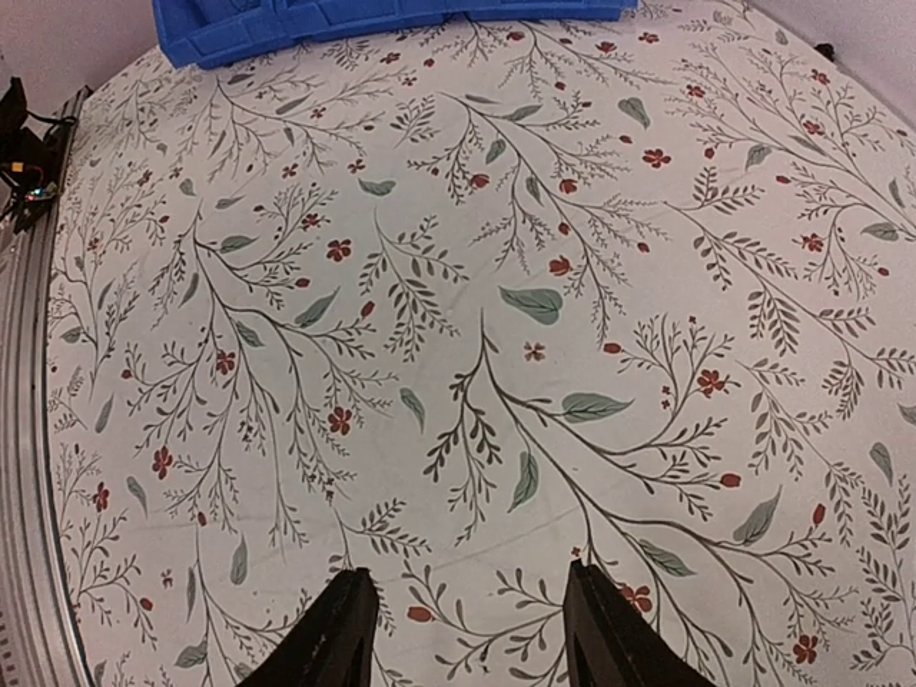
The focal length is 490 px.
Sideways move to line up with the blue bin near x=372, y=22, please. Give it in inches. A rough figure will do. 3 inches left
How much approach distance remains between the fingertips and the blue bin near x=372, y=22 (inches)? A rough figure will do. 15 inches
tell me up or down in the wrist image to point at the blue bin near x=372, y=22 up
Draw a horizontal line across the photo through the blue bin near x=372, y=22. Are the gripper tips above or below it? below
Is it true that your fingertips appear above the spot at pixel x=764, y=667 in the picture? yes
